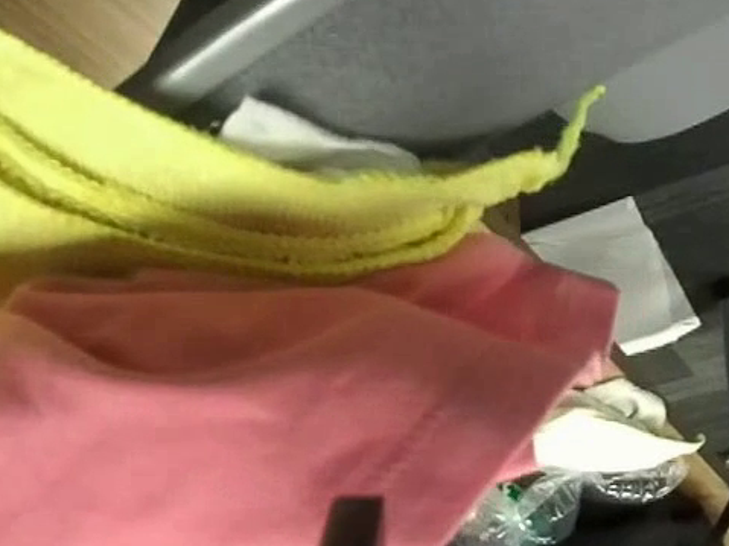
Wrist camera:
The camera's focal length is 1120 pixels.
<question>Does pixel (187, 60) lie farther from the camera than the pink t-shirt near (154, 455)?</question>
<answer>yep</answer>
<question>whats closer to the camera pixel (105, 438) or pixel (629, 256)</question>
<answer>pixel (105, 438)</answer>
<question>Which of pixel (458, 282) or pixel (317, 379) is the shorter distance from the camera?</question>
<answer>pixel (317, 379)</answer>
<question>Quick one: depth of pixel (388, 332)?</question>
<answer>20.6 centimetres</answer>
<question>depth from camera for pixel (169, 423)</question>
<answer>18.8 centimetres</answer>
